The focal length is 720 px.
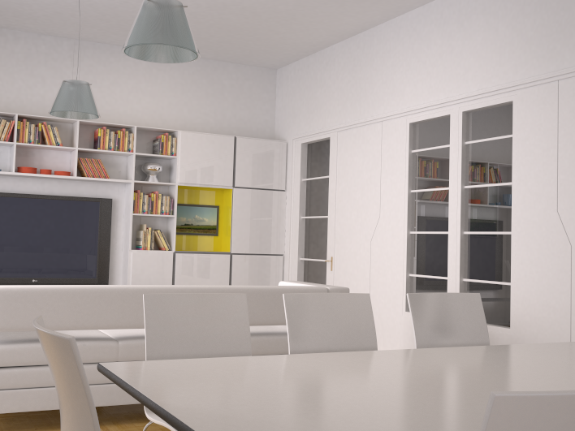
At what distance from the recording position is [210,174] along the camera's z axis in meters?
8.84

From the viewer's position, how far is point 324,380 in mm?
2334

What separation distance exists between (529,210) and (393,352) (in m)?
3.13

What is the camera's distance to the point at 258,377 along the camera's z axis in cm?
233

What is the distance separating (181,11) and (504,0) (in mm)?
3117

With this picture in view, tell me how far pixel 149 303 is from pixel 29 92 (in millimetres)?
6017

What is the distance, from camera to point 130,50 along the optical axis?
428 centimetres

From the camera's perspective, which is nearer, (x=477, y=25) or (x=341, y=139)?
(x=477, y=25)

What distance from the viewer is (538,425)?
1.23m

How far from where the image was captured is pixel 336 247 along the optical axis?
26.9 ft

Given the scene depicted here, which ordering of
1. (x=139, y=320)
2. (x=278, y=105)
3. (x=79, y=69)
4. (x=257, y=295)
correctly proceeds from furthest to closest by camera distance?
(x=278, y=105) → (x=79, y=69) → (x=257, y=295) → (x=139, y=320)

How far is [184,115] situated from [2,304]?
530cm

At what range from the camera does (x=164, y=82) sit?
29.5 ft

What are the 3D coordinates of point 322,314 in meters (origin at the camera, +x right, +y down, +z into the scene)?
(0.17, 0.47, 3.40)

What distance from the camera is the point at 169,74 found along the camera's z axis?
9.02m

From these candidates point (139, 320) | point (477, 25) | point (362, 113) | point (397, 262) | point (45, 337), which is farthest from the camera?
point (362, 113)

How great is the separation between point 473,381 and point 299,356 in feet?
2.26

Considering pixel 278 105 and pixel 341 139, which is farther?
pixel 278 105

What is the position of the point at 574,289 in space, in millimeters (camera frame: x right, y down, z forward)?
(2076, 533, 5289)

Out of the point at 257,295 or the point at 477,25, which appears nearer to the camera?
the point at 257,295

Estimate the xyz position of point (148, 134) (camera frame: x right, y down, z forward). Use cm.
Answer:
(-171, -100, 879)

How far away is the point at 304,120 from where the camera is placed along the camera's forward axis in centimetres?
899

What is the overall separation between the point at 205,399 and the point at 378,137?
19.2 feet
